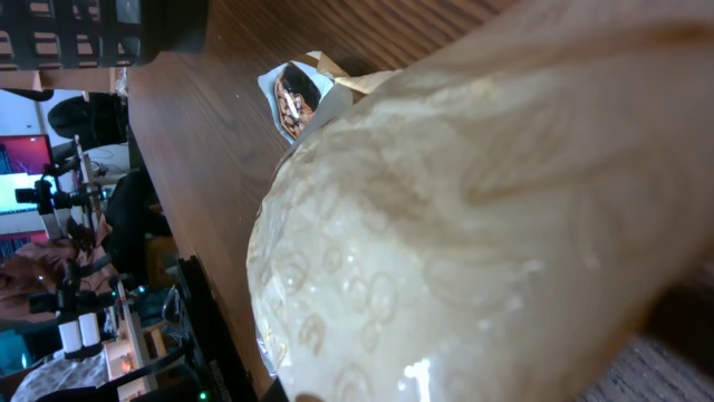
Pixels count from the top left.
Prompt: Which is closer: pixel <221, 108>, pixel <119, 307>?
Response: pixel <221, 108>

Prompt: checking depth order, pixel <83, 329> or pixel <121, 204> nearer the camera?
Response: pixel <83, 329>

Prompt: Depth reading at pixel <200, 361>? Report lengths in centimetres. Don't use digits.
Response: thirty-two centimetres

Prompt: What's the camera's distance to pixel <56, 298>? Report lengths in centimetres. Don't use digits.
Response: one hundred forty-eight centimetres

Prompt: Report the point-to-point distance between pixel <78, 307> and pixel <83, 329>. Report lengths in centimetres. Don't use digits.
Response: ten centimetres

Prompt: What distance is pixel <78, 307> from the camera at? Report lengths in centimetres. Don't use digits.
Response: one hundred fifty centimetres

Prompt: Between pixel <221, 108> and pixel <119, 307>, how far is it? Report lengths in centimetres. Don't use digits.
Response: one hundred sixty-six centimetres

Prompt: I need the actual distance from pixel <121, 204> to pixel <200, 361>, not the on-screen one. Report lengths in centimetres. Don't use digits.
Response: one hundred seventy-eight centimetres

